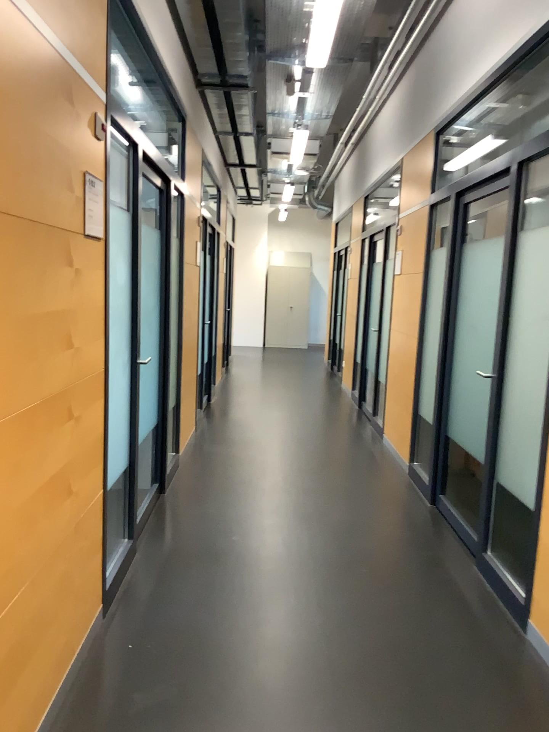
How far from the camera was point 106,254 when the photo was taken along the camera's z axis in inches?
94.7

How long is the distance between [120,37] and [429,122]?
8.87 ft

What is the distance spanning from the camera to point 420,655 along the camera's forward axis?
2393mm

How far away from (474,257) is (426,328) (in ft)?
2.45

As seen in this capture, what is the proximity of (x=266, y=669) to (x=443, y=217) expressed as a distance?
3046mm

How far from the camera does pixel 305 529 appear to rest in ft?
11.7

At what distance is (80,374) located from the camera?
2.12 m

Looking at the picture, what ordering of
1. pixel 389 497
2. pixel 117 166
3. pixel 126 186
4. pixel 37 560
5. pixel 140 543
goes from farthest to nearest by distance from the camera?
pixel 389 497
pixel 140 543
pixel 126 186
pixel 117 166
pixel 37 560

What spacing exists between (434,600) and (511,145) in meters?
2.21

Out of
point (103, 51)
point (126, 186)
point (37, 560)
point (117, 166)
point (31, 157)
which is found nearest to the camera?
point (31, 157)

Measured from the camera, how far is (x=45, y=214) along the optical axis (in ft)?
5.62

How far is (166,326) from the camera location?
13.1 ft

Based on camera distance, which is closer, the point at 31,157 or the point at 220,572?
the point at 31,157

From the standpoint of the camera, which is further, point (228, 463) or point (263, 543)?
point (228, 463)

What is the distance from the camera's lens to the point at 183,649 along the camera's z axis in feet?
7.75

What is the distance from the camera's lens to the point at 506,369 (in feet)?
9.72

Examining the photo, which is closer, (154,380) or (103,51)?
(103,51)

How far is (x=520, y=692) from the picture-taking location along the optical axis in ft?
7.28

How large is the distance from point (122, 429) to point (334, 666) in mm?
1400

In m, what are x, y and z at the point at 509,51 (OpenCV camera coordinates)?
(1.16, -1.56, 3.03)

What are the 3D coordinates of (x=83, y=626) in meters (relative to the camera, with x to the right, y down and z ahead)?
(-0.72, 0.98, 2.27)

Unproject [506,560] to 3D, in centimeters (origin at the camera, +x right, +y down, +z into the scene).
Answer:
(124, 106, 326)

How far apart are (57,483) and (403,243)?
148 inches
